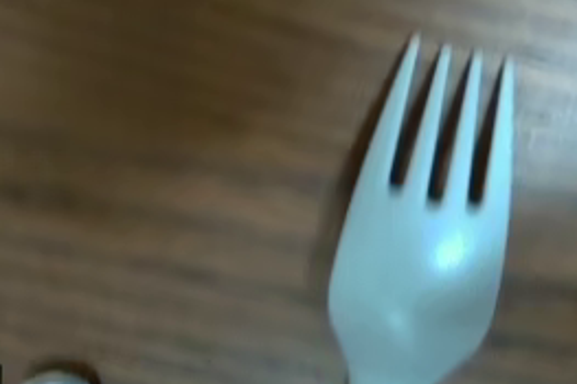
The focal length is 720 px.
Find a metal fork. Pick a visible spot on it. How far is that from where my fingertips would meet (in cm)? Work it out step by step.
Where the fingertips would meet: pixel (346, 377), depth ≈ 9.5 cm
Metal fork: pixel (417, 273), depth ≈ 11.3 cm
Forward = object depth − fingertip depth = 11.3 − 9.5 = 1.8 cm
Right of the fingertips ≈ 1.1 cm
Down from the fingertips ≈ -1.0 cm
Distance = √(forward² + right² + down²) = √(1.8² + 1.1² + (-1.0)²) = 2.3 cm
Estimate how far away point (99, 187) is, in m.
0.124
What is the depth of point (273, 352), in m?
0.126
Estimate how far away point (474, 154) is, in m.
0.118
